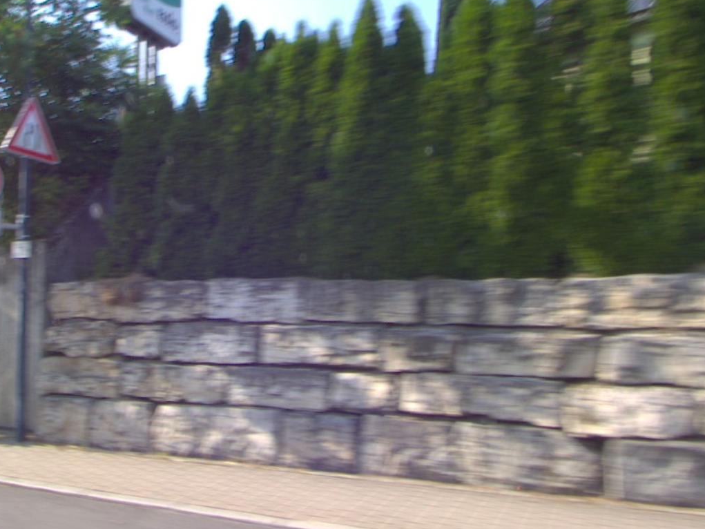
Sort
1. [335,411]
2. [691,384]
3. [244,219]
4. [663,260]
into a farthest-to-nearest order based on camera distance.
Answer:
[244,219]
[335,411]
[663,260]
[691,384]

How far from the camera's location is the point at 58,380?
814 cm

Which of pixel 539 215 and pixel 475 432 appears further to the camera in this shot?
pixel 539 215

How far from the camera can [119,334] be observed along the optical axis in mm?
8034

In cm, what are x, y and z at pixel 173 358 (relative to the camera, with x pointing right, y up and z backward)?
(-209, -105, -765)

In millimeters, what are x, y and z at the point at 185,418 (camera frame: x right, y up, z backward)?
(-1841, -1637, -7225)

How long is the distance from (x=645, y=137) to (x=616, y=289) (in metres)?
1.45

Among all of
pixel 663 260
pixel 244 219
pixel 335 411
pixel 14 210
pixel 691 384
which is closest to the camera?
pixel 691 384

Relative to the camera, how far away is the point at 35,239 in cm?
856

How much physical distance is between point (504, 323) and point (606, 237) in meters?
1.17

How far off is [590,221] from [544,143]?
89cm

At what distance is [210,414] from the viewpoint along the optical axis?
7204 millimetres

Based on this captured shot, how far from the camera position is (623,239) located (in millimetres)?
6742

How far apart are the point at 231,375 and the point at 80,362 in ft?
7.42

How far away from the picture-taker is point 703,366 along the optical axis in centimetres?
607

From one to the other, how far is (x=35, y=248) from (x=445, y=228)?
208 inches

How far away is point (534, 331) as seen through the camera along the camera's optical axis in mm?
6701

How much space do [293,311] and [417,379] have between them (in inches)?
62.2

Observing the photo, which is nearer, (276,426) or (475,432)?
(475,432)

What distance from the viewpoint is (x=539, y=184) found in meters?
7.13

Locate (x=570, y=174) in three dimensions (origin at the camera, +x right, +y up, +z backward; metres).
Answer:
(2.06, 0.82, -7.04)

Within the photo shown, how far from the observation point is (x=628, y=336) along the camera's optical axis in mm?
6478

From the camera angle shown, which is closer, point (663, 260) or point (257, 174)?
point (663, 260)
